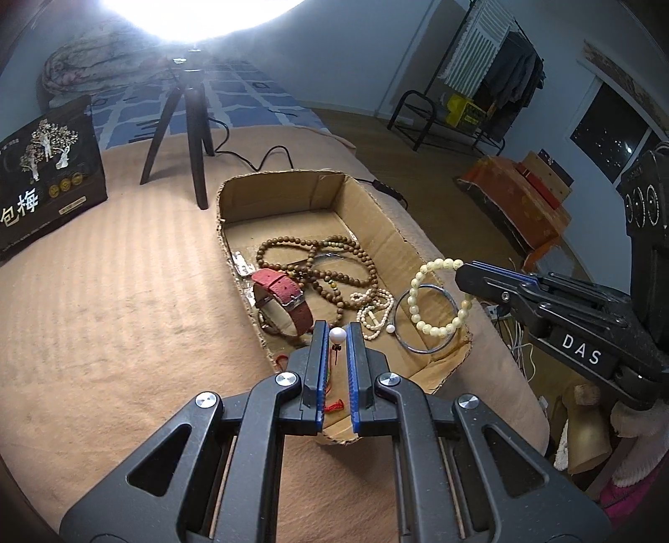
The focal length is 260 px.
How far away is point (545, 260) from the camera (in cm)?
134.8

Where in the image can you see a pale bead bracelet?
(435, 297)

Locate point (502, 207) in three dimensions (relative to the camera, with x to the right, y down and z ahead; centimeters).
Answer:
(101.0, -33.7, 129.6)

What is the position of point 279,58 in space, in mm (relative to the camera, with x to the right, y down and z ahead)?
(-345, -1262, 1193)

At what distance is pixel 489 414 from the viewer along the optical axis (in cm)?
5.7

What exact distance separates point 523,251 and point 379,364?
1.610 m

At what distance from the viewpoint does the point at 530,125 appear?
204.0cm

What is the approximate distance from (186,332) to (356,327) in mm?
170

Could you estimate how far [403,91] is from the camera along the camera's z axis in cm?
178.8

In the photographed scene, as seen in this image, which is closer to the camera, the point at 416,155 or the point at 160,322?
the point at 160,322

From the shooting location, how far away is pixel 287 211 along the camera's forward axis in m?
0.322

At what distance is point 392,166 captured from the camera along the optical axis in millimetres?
1335

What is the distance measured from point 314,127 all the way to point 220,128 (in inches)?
9.13

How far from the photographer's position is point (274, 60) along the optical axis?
119.0 cm

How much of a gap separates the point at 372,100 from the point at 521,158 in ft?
6.508

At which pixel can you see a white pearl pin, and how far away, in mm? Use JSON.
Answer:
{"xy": [337, 335], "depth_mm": 119}

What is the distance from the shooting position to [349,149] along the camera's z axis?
0.559m

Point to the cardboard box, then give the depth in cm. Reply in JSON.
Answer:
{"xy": [368, 201], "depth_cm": 30.5}

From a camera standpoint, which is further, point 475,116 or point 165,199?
point 475,116

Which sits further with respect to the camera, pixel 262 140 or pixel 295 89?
pixel 295 89
